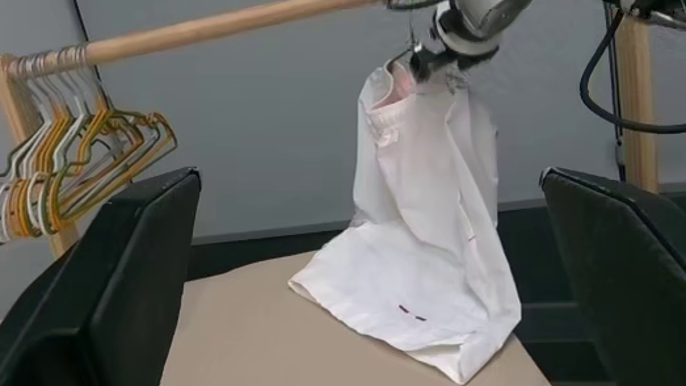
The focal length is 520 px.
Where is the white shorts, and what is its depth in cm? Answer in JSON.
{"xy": [426, 222], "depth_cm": 57.4}
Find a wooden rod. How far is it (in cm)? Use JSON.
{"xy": [231, 19], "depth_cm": 62.5}
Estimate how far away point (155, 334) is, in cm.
7.7
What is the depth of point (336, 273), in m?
0.58
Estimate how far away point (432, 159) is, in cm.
55.5
